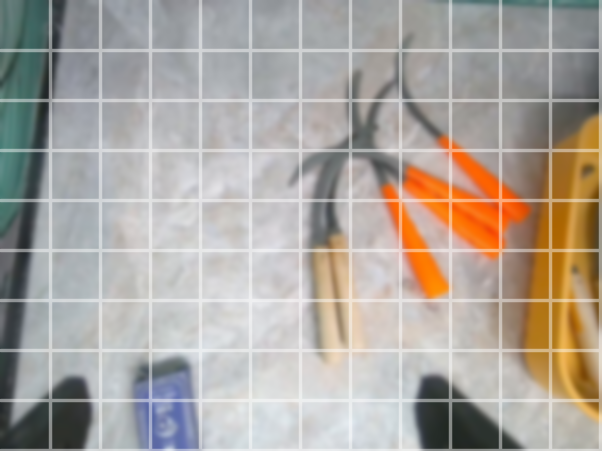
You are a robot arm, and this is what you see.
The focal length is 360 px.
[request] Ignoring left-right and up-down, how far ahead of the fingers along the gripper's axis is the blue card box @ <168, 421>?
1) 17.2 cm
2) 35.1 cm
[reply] 1
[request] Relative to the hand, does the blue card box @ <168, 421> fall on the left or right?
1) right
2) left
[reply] 2
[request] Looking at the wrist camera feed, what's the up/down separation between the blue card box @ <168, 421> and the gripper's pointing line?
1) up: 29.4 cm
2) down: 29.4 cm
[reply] 2
